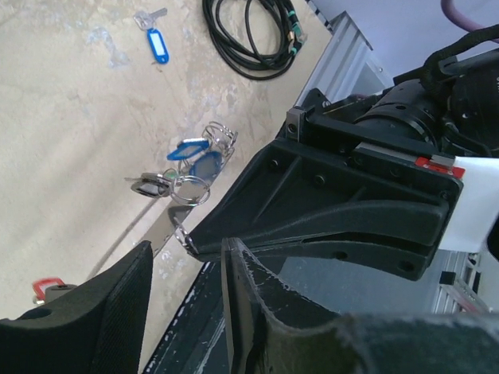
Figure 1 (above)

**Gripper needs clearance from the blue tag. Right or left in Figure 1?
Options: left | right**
right

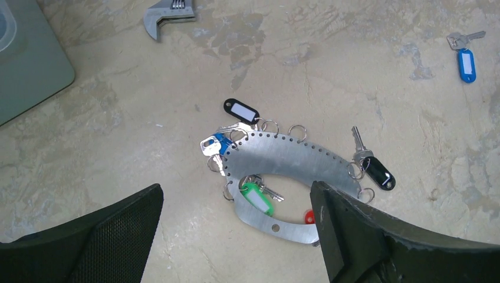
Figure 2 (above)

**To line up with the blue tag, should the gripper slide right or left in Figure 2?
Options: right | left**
right

